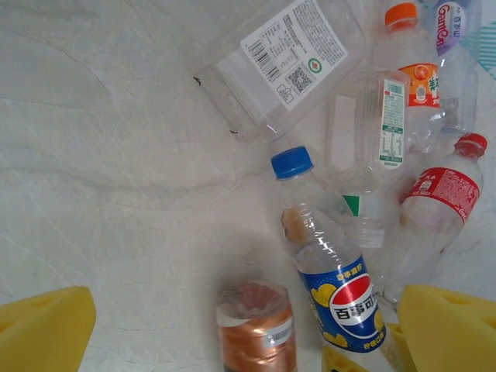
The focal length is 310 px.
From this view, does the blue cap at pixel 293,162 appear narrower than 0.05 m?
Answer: yep
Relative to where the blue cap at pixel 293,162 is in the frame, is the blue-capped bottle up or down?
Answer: down
